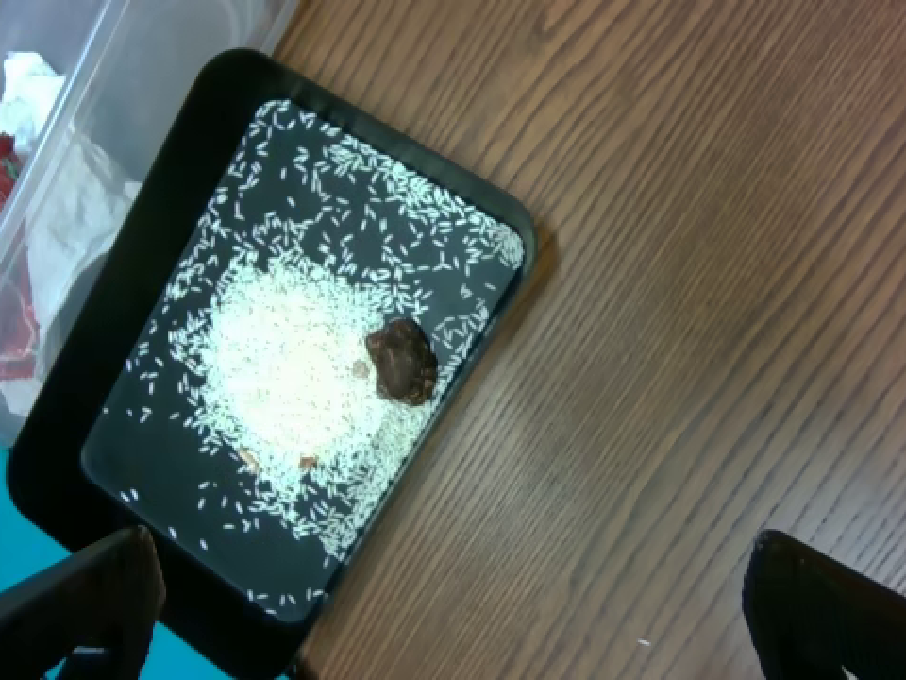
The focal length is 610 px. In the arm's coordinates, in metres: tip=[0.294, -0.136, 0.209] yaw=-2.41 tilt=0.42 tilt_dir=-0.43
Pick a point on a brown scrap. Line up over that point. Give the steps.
Brown scrap: pixel (402, 359)
Where the gripper would land: (526, 388)
Error right in the picture ≈ -0.060 m
Error up in the picture ≈ 0.014 m
Picture right, in the arm's axes = (cos(yaw), sin(yaw)) = (cos(-2.41), sin(-2.41)) = (-0.744, -0.668)
Picture up, in the arm's axes = (-sin(yaw), cos(yaw)) = (0.668, -0.744)
Move = error right × picture right + error up × picture up = -0.060 × (-0.744, -0.668) + 0.014 × (0.668, -0.744) = (0.054, 0.030) m
Target = tip + move = (0.294, -0.136) + (0.054, 0.030) = (0.348, -0.106) m
Distance to move = √(0.054² + 0.030²) = 0.062 m
Already lined up (within 0.02 m)? 0.062 ≥ 0.02, so no
